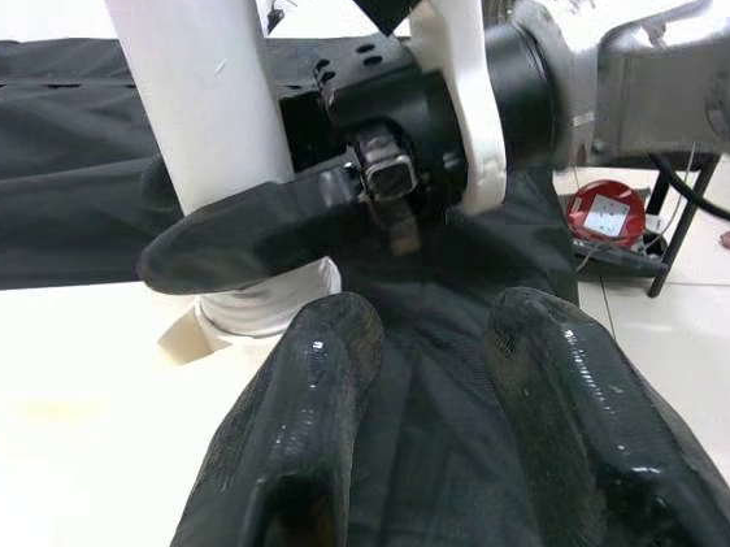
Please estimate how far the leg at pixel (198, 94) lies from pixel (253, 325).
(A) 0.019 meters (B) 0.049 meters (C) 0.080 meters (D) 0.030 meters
(C)

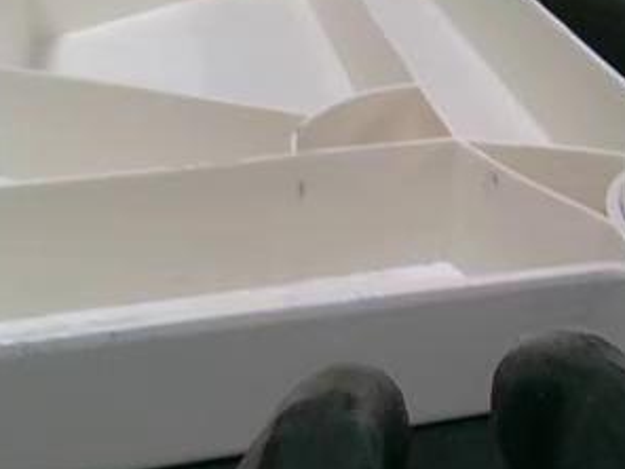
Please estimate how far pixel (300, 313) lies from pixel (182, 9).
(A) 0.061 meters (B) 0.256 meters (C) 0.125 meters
(B)

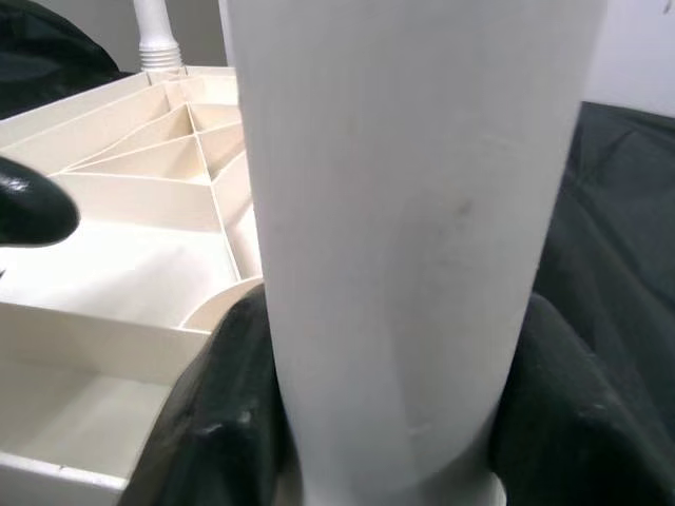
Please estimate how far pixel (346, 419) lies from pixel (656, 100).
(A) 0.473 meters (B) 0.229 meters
(A)

